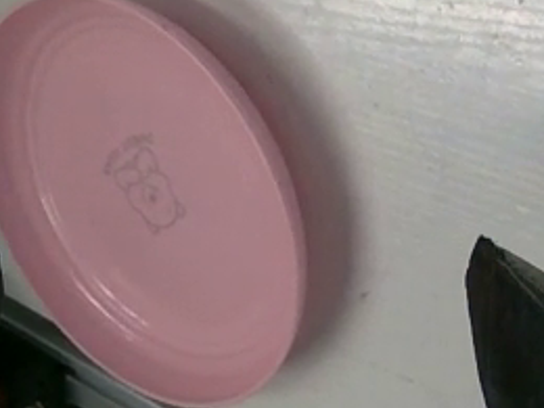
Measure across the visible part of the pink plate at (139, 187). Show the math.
Physical size ≈ 19.4 cm
Edges: (25, 5), (260, 386)
Apparent size = sqrt((260 - 25)^2 + (386 - 5)^2) = 448 px
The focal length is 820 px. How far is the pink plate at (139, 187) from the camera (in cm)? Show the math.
Distance from the camera = focal length * physical size / apparent size = 820 * 19.4 / 448 = 35.5 cm
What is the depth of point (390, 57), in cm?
28.1
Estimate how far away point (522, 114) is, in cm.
25.9
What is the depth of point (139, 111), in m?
0.368
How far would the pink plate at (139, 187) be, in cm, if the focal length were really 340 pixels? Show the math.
Distance from the camera = focal length * physical size / apparent size = 340 * 19.4 / 448 = 14.7 cm
